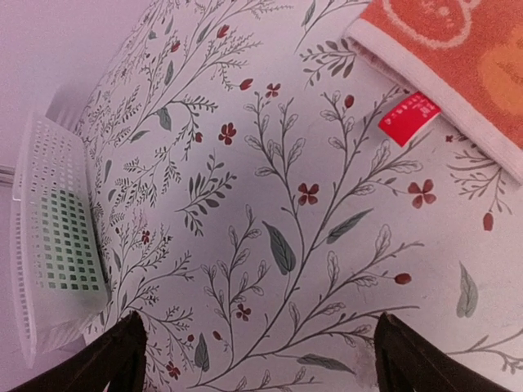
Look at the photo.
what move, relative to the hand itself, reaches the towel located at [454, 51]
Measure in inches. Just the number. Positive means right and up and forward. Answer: 3.7, 4.2, 2.3
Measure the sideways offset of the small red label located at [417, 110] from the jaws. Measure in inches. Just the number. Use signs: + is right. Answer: 2.7
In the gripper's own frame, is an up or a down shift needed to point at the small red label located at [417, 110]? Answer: up
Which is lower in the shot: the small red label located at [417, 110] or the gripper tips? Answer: the gripper tips
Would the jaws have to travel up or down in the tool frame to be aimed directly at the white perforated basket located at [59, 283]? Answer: down
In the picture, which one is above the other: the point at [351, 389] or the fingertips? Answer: the fingertips
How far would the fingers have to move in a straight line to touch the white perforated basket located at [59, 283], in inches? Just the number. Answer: 9.5
